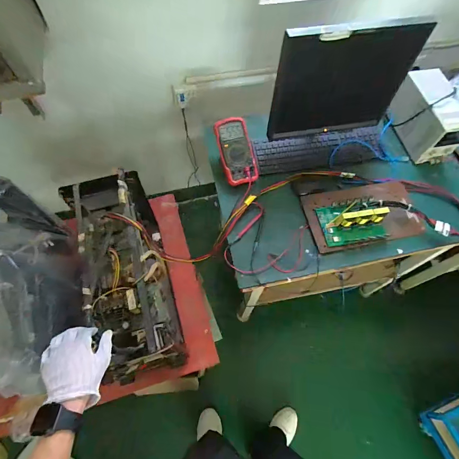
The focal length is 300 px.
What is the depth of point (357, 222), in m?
0.806
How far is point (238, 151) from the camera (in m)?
0.878
